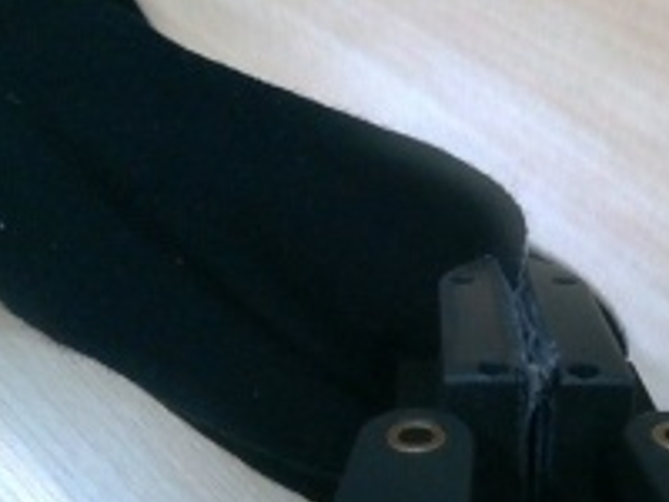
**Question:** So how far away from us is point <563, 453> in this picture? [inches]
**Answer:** 2.9 inches

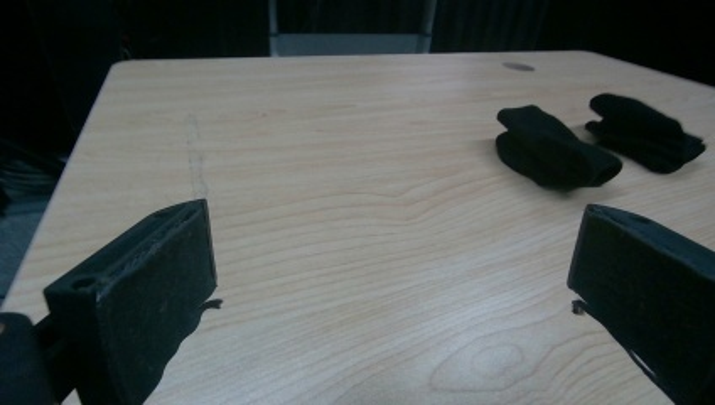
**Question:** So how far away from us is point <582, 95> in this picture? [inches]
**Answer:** 18.4 inches

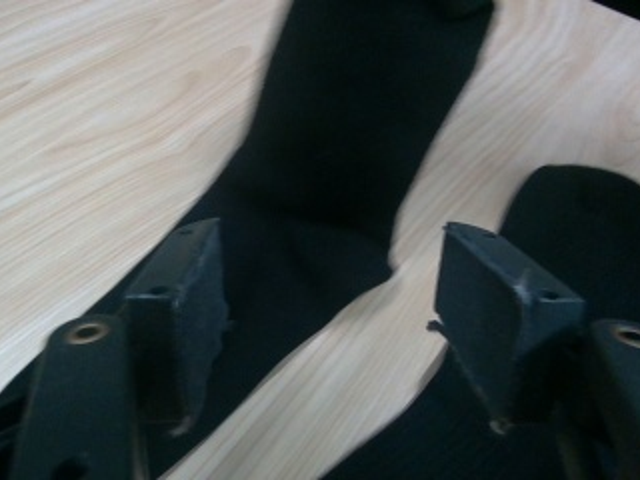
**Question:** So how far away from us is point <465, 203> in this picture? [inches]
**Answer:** 9.1 inches

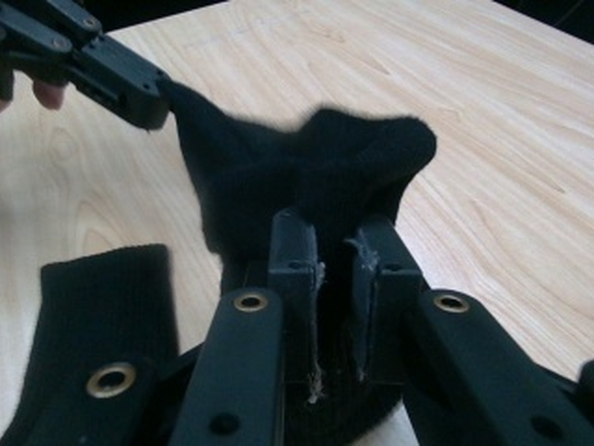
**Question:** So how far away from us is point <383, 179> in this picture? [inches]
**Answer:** 3.8 inches

